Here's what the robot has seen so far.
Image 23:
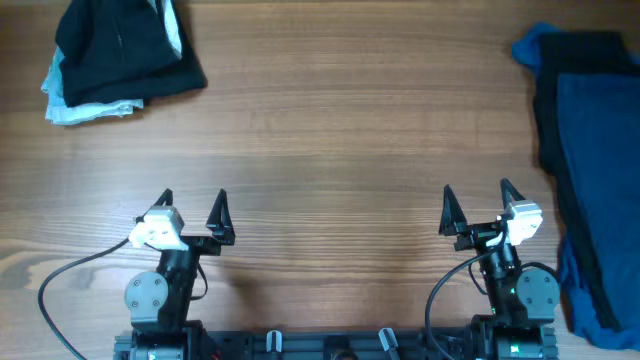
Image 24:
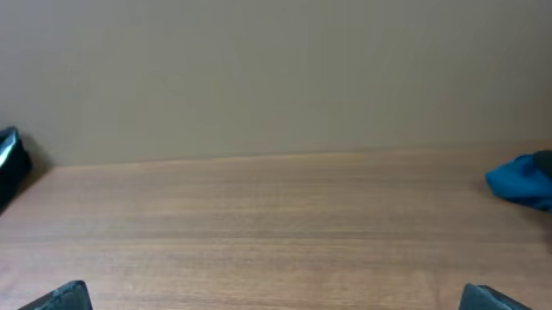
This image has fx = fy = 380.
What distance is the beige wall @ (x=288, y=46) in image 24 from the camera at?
Around 556 millimeters.
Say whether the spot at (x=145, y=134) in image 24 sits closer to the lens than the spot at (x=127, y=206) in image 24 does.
No.
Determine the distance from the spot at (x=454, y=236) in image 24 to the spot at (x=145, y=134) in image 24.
Around 509 millimeters.
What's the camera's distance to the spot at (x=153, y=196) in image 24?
Around 573 millimeters.
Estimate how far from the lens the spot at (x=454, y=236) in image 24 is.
Around 399 millimeters.
